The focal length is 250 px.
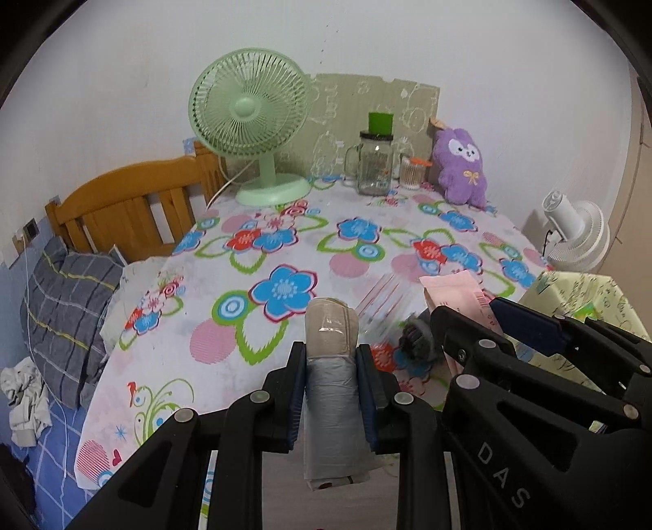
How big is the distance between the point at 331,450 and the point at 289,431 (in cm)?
2.9

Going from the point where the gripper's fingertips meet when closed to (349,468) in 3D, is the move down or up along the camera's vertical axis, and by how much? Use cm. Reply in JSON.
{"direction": "down", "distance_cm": 3.6}

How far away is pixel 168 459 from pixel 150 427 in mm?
192

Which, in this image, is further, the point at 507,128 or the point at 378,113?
the point at 507,128

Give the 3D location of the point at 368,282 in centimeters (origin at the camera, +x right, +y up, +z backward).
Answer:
(4.9, 0.3, -31.2)

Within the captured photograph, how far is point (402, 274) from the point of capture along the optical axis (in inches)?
12.66

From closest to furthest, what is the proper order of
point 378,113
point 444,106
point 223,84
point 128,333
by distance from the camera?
point 128,333 → point 223,84 → point 378,113 → point 444,106

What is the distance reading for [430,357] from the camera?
204mm

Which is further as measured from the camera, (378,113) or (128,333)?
(378,113)

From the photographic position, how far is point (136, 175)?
0.532m

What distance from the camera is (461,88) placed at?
17.10 inches

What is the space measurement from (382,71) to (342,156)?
0.258 meters

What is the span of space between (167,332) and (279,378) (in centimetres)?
23.4

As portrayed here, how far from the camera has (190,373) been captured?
0.213 m

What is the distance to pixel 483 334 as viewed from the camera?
0.087 m

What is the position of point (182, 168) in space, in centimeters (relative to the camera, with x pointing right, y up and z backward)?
(-39.6, 31.5, -54.2)

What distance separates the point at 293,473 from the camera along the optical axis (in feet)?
0.497

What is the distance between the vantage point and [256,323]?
0.263 metres

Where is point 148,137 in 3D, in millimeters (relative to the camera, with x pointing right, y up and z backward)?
(-520, 424, -487)

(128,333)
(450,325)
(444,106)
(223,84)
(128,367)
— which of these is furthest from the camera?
(444,106)

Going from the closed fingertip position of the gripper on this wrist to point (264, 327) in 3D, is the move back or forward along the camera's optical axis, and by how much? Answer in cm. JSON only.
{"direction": "forward", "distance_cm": 12.9}

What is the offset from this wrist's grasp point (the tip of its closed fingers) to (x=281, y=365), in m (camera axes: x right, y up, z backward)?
(-0.044, -0.042, -0.095)

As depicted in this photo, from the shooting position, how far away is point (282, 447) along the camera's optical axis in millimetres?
64

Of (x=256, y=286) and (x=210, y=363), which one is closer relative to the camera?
(x=210, y=363)

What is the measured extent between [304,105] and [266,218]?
0.219 m

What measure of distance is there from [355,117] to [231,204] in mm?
366

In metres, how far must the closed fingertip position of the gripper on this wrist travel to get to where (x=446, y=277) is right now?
0.085
